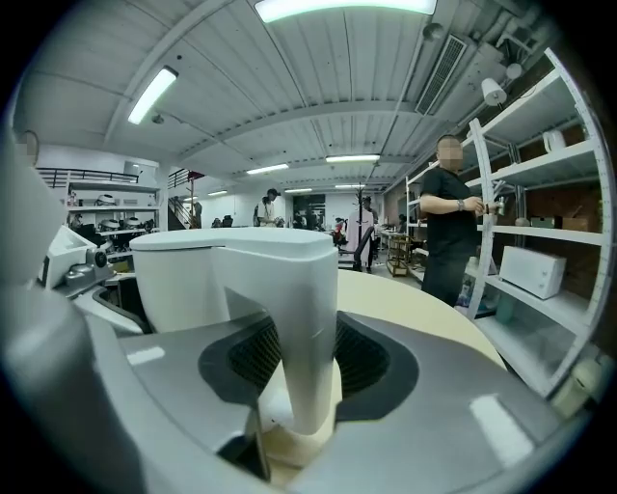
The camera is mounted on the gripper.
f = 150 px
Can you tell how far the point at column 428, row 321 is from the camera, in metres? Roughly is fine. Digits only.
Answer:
0.29
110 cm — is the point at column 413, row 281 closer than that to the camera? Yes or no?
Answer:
no
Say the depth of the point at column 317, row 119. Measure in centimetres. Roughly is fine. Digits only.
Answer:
219
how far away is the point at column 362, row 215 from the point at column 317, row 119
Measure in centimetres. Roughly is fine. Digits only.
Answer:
197
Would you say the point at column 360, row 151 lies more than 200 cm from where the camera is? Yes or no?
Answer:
yes
